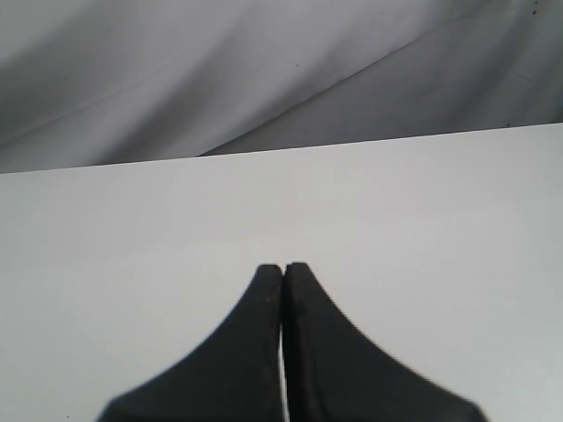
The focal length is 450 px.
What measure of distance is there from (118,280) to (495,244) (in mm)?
371

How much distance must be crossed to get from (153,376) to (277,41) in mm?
685

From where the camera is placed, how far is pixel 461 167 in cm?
59.9

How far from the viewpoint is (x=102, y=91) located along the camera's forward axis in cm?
82.0

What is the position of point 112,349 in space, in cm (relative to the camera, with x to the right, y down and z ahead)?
(-13.5, 11.0, 36.7)

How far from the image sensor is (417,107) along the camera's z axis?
3.277ft

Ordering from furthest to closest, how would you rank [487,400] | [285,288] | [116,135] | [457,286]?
1. [116,135]
2. [457,286]
3. [487,400]
4. [285,288]

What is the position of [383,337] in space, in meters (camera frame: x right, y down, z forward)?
(0.080, 0.099, 0.360)

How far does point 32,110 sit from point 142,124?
188mm

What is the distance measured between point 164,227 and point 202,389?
47.1 cm

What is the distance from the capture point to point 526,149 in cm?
63.6

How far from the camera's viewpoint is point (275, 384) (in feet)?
0.210

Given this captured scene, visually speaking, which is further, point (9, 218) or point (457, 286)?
point (9, 218)

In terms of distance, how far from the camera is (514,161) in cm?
60.5

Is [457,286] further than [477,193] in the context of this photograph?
No

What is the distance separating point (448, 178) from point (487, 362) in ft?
0.973

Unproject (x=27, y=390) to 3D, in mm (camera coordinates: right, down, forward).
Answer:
(-187, 132, 339)

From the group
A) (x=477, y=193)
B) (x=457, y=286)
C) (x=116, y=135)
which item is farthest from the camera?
(x=116, y=135)

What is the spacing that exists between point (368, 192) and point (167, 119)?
1.604 ft

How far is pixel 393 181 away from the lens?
1.895 feet

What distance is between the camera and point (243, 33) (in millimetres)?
827

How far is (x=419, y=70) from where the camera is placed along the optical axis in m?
0.955

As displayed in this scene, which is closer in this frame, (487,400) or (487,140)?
(487,400)
